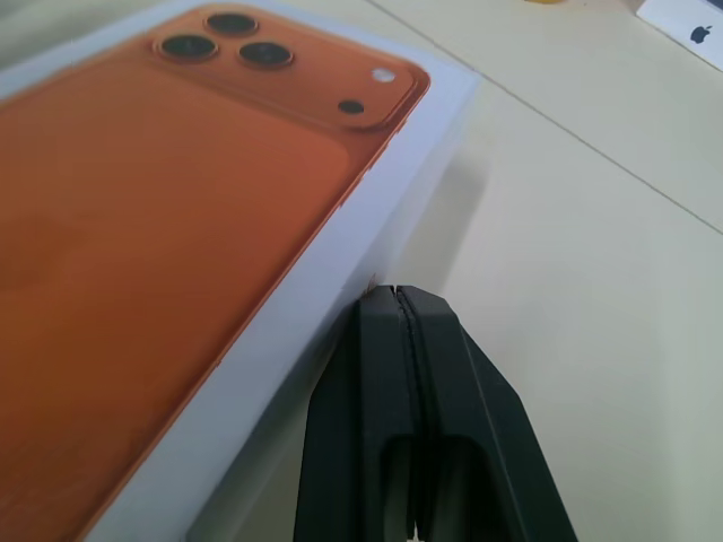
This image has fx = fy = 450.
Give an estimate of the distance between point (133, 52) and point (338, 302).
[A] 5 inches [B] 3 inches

B

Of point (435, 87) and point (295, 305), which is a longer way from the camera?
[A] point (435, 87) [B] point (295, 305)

A

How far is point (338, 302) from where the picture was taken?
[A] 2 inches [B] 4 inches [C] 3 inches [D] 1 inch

C

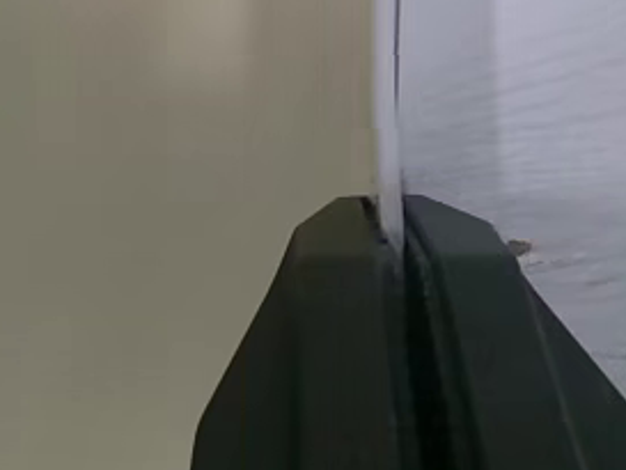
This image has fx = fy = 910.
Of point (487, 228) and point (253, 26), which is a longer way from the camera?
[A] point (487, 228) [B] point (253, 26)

B

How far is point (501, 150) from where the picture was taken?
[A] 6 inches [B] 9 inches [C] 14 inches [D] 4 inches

D

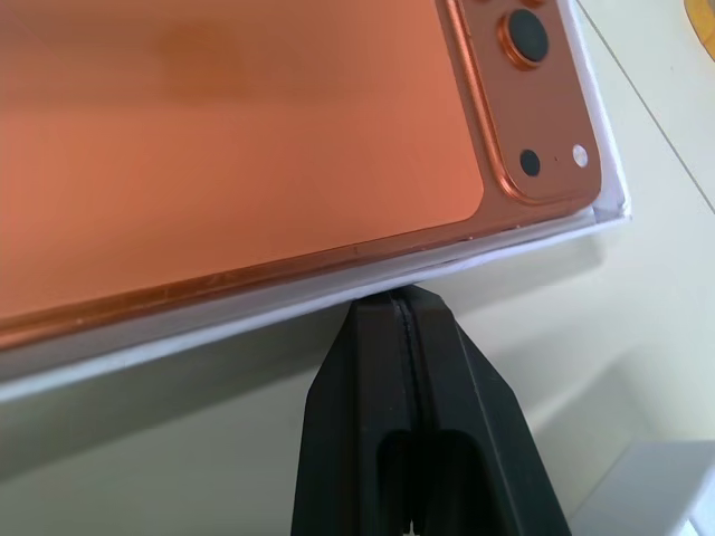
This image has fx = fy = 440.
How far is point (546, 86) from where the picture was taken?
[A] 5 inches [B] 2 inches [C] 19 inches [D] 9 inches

A

